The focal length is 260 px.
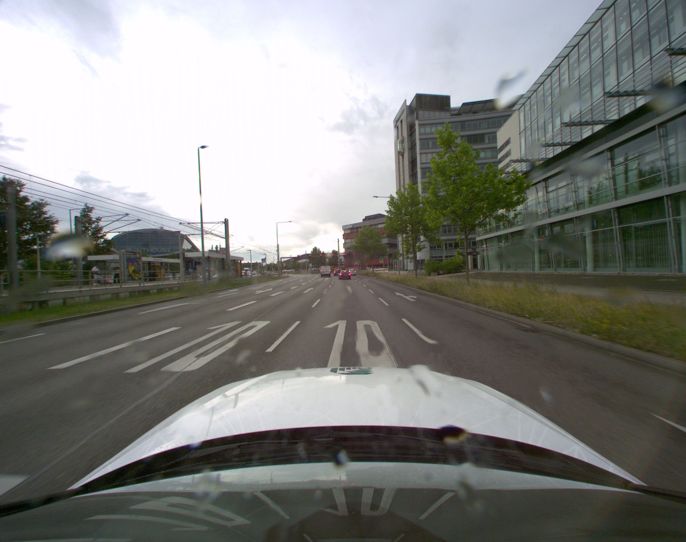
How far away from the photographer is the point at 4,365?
14.7ft

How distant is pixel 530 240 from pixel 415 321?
71.0 feet

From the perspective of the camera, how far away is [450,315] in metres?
8.67

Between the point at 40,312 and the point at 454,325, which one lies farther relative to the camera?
the point at 40,312

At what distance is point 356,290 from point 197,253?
631 inches

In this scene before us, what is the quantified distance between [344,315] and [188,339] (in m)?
4.67

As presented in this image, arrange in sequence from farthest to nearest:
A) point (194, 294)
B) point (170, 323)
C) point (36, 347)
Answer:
point (194, 294) → point (170, 323) → point (36, 347)

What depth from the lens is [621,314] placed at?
5.21m

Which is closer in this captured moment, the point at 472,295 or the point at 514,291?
the point at 514,291

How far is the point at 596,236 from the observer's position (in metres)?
18.1

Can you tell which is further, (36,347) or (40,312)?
(40,312)

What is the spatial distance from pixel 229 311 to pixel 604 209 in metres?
22.0

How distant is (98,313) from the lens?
978 cm

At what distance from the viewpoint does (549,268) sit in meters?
22.5

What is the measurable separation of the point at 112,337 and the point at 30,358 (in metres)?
1.64

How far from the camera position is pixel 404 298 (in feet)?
45.5

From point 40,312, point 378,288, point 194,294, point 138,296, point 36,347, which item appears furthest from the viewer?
point 378,288

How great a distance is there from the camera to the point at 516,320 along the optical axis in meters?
7.38

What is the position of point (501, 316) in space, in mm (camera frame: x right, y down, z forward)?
(4852, 1452, 8102)

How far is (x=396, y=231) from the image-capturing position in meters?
24.7

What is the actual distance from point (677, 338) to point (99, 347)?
1086 centimetres

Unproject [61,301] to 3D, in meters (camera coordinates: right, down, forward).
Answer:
(-12.18, 1.34, 10.93)

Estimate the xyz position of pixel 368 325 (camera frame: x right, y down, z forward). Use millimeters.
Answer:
(580, 1551, 7263)
